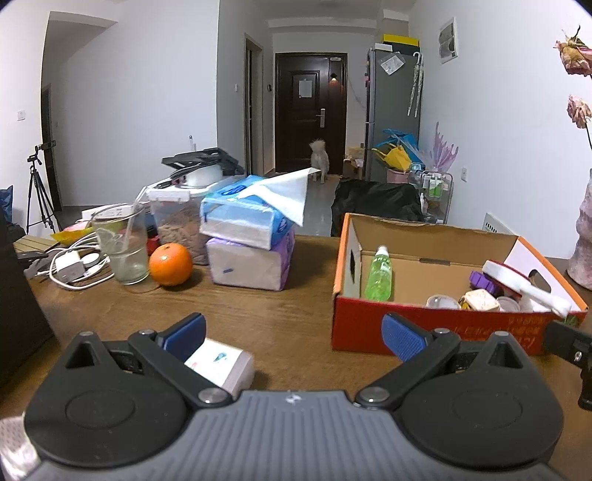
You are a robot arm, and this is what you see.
Of the counter seen at [258, 315] and point [363, 16], the camera is farther from point [363, 16].
The estimated depth of point [471, 175] from the camera is 1.42 m.
The z-distance from the camera to point [130, 191] is 2.74 m.
Of the two, point [120, 63] and point [344, 77], the one nearest the camera is point [120, 63].
Measured from the camera, point [325, 88] is 3.94 m away.
